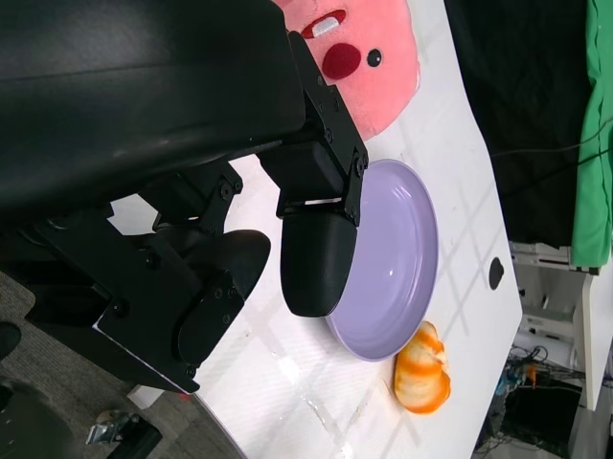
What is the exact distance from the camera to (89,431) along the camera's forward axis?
84.2 cm

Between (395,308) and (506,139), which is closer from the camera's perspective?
(395,308)

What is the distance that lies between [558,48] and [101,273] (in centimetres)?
86.8

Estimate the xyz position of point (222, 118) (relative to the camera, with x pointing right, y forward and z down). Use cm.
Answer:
(-1.7, 7.2, -2.1)

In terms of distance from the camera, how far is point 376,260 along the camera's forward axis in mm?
404

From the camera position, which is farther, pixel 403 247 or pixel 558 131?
pixel 558 131

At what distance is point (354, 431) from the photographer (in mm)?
398

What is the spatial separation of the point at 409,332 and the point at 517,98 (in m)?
0.624

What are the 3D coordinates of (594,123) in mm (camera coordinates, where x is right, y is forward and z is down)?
(560, 745, -210)

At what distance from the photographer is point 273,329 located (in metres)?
0.310

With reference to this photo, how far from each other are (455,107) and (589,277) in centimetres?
70.6

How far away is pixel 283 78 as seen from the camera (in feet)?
0.286

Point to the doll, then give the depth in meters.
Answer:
(359,57), 0.218 meters

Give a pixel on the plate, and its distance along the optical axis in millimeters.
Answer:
(393, 259), 426 millimeters

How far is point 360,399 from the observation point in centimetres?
40.3

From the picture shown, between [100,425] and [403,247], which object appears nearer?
[403,247]

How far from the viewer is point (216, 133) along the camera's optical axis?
7.1cm

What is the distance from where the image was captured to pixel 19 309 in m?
0.749

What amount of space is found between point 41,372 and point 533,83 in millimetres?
1159
